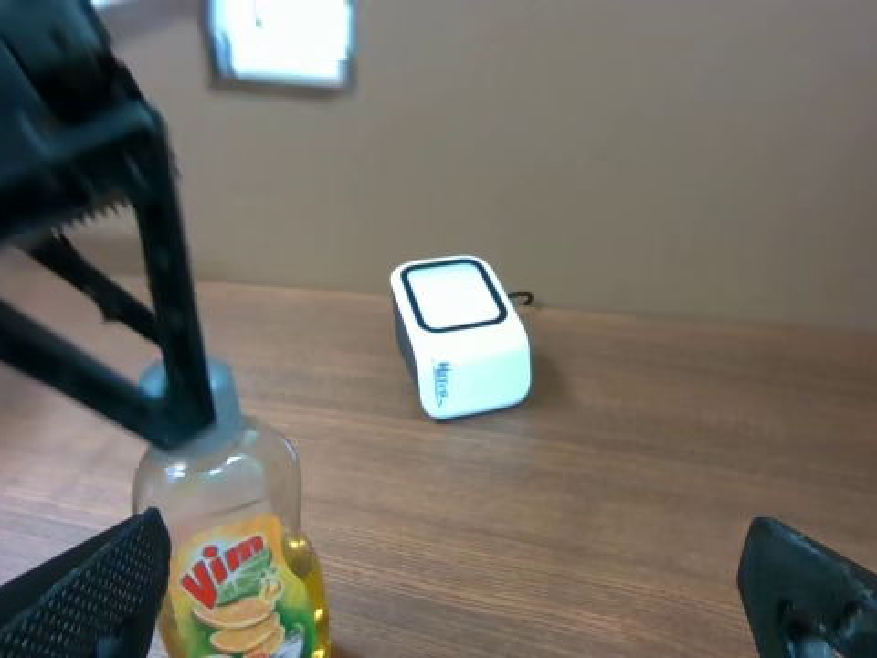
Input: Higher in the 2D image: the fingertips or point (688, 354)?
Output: point (688, 354)
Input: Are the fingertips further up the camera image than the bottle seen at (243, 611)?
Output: yes
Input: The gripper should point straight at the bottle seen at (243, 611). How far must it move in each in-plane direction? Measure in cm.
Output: 7 cm left, then 9 cm down
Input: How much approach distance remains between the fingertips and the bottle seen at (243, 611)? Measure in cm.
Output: 6 cm
